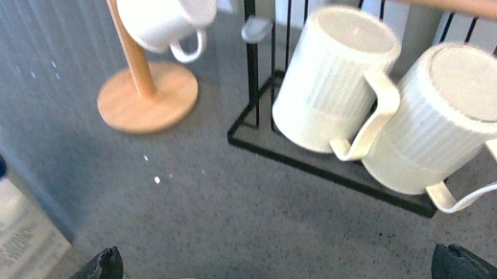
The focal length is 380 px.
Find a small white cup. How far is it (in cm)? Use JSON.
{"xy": [346, 50], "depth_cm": 26.8}
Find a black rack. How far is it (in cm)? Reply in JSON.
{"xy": [255, 133], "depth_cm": 44.1}
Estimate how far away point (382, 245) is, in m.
0.343
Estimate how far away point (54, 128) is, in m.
0.474
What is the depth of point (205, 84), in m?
0.512
